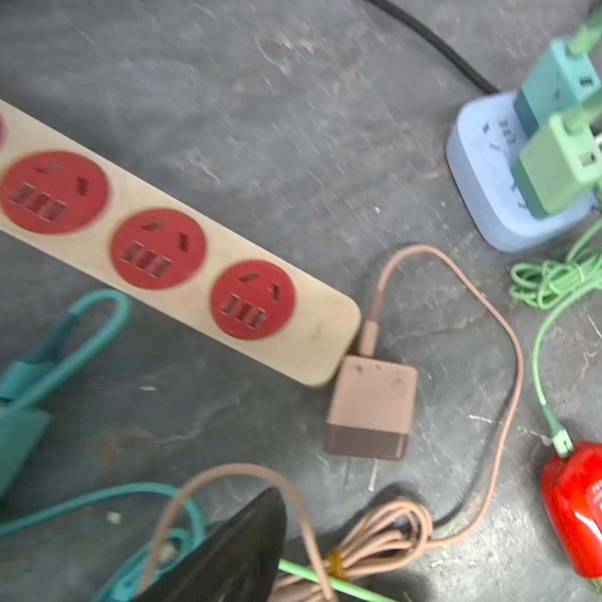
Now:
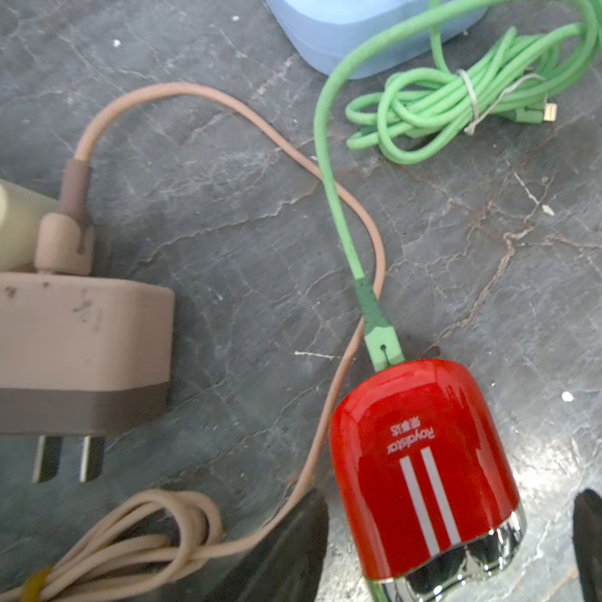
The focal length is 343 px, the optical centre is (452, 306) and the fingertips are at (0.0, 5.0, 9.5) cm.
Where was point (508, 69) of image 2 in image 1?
out of view
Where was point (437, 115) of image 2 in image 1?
[565, 288]
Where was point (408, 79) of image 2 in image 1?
[556, 271]
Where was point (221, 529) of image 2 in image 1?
[432, 529]
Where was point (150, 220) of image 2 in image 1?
[391, 322]
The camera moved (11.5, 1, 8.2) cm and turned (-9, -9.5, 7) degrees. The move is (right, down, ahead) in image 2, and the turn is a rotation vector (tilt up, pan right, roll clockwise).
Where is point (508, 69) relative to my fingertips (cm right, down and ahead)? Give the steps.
Same point in image 1: out of view, so can't triangulate
Estimated depth ≈ 13.0 cm
Right of the camera ≈ 2.1 cm
Down from the camera ≈ -8.4 cm
Offset = (right, down, depth) - fingertips = (2.1, -8.4, 13.0) - (0.0, 5.0, 9.5) = (2.1, -13.4, 3.5) cm
Would the fingertips close on that exact spot? no
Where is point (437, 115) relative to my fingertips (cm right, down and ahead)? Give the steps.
Same point in image 1: (565, 288)
Lens distortion: small
With the camera's turn undone = (565, 288) rotated by (9, 9.5, -7) degrees = (629, 211)
Disparity in x = 629 - 437 = 192 px
Pixels from centre = 629 - 452 = 177 px
Depth = (focal length · move right - pixels from centre · move ahead) / disparity = (343 · 11.5 - 177 · 8.2) / 192 = (3944.5 - 1451.4) / 192 = 2493.1 / 192 = 13.0 cm
Right of the camera ≈ -0.6 cm
Down from the camera ≈ -6.8 cm
Offset = (right, down, depth) - fingertips = (-0.6, -6.8, 13.0) - (0.0, 5.0, 9.5) = (-0.6, -11.8, 3.5) cm
Would the fingertips close on that exact spot? no
